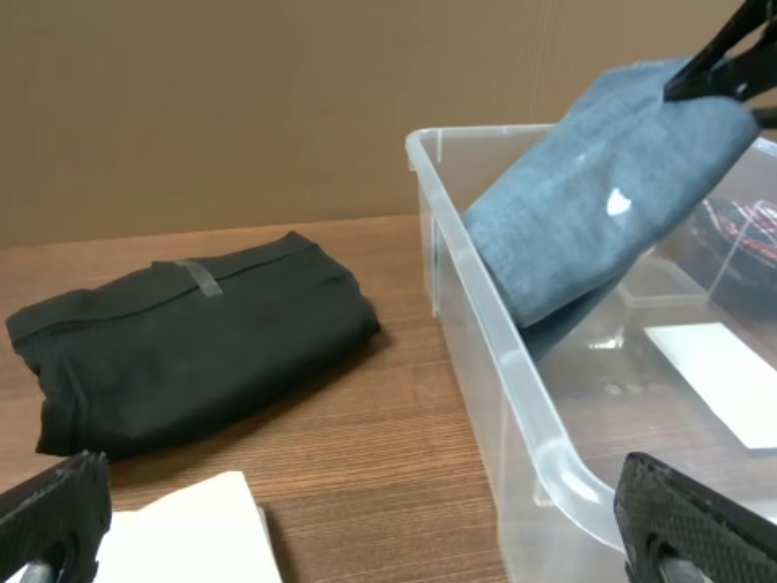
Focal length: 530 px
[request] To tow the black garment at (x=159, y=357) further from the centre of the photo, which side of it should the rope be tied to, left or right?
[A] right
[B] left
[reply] B
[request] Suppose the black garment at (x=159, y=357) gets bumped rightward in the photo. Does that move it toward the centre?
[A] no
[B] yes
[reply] B
